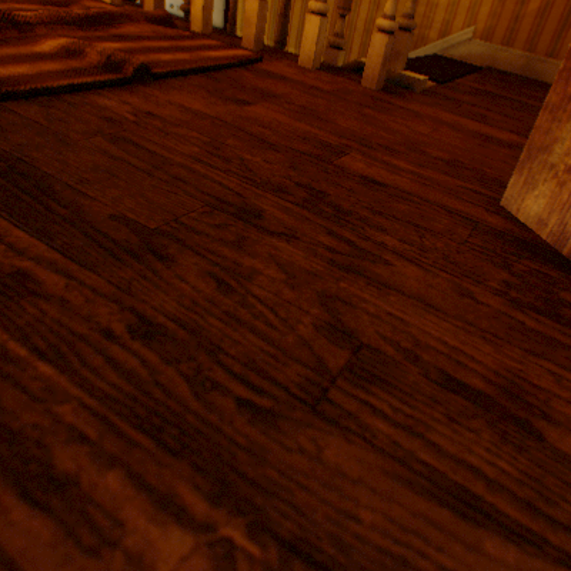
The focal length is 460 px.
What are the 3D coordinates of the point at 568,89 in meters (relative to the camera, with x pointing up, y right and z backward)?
(0.42, 0.61, -0.89)

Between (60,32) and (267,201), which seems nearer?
(267,201)

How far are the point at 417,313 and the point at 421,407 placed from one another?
0.18 metres

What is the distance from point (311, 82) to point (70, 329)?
1602 mm

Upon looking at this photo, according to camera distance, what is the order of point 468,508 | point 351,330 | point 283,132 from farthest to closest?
point 283,132
point 351,330
point 468,508

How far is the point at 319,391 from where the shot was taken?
0.57m

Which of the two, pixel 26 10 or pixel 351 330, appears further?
pixel 26 10

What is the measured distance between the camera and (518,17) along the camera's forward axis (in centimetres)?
298

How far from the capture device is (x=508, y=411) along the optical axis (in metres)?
0.59

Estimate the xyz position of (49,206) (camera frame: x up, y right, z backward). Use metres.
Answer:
(0.14, -0.40, -0.80)

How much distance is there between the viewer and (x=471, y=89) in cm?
236

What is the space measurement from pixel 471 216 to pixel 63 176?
2.87 ft

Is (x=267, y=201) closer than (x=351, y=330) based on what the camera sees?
No

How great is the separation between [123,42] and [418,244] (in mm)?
1530

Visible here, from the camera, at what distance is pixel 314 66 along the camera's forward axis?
6.76 ft

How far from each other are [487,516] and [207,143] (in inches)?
38.1

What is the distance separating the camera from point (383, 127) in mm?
1491

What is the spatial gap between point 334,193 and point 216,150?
1.05 ft

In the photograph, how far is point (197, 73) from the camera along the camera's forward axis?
163 cm

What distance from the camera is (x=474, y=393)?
602 millimetres

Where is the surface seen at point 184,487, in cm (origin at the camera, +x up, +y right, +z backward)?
(-19, -9, -46)

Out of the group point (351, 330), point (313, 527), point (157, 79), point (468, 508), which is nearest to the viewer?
point (313, 527)

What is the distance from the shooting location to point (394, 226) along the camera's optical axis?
936mm
